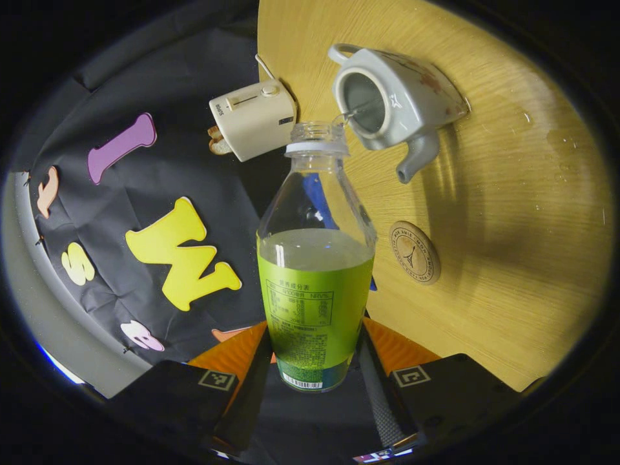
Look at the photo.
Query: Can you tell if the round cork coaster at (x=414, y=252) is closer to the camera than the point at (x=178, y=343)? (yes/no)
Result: yes
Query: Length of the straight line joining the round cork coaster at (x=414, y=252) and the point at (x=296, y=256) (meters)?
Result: approximately 0.272 m
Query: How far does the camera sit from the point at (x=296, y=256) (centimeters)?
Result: approximately 8.1 cm
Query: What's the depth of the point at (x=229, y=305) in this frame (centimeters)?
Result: approximately 55.3 cm
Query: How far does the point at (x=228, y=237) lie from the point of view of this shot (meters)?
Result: approximately 0.506 m
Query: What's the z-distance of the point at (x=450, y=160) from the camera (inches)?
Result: approximately 5.8 in
